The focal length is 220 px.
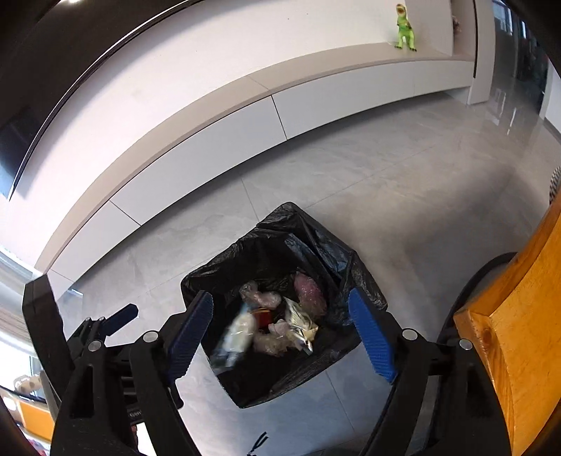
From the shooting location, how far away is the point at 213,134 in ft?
1.912

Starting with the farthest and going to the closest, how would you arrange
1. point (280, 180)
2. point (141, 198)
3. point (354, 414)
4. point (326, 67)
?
point (280, 180) → point (141, 198) → point (326, 67) → point (354, 414)

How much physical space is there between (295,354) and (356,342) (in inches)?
7.79

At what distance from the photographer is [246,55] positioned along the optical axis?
0.616 metres

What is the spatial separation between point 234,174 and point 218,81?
429 millimetres

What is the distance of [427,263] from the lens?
531 mm

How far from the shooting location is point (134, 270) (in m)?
0.858

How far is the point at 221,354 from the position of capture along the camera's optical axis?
0.406 m

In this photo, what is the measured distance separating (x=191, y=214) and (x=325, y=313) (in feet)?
2.331

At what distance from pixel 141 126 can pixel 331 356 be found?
38.95 inches

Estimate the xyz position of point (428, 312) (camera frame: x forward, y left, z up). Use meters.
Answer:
(0.469, -0.411, -0.211)

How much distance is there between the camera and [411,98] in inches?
35.94

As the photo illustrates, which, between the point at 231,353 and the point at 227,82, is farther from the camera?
the point at 227,82

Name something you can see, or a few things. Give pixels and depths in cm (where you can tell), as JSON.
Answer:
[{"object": "bin", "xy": [224, 270], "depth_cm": 50.9}, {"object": "printed wrapper", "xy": [298, 326], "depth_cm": 51.0}, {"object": "green dinosaur toy", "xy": [404, 29]}, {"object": "fork packet", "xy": [235, 333], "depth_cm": 50.1}]

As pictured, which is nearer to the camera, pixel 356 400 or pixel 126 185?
pixel 356 400

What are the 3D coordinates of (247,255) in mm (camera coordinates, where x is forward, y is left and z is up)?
(518, 81, -45)

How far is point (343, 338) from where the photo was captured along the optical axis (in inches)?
13.21

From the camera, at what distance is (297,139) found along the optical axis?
3.091ft
